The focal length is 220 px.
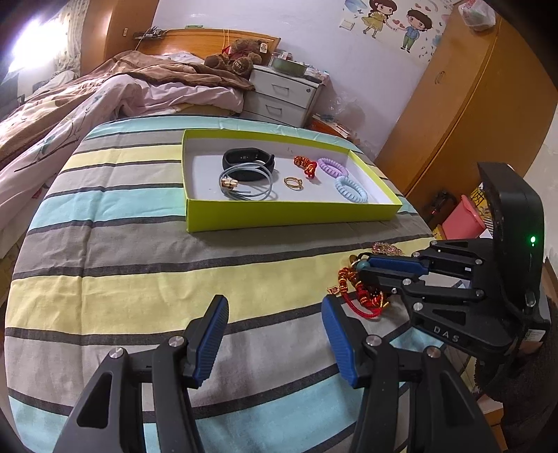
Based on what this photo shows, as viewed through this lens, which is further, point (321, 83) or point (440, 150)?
point (321, 83)

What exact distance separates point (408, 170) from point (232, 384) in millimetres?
1142

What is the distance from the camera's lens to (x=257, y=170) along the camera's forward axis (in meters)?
0.217

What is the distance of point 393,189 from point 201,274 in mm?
397

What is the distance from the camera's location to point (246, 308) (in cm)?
14.6

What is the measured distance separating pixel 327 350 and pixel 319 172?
0.827 feet

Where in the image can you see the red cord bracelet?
[363, 296]

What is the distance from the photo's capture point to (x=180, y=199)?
0.192m

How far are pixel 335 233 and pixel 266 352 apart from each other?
14.7 cm

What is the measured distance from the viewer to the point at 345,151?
0.346m

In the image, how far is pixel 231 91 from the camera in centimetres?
88.3

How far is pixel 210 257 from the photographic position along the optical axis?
0.163 m

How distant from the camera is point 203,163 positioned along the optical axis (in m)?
0.239

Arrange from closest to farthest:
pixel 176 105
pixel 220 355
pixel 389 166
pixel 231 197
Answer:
pixel 220 355 → pixel 231 197 → pixel 176 105 → pixel 389 166

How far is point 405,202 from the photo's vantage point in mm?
355

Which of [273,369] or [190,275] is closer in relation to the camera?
[273,369]

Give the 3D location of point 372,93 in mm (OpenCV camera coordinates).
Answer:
(707, -1112, 1179)

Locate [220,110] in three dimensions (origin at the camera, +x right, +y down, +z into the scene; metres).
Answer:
(-0.297, -0.695, 0.937)
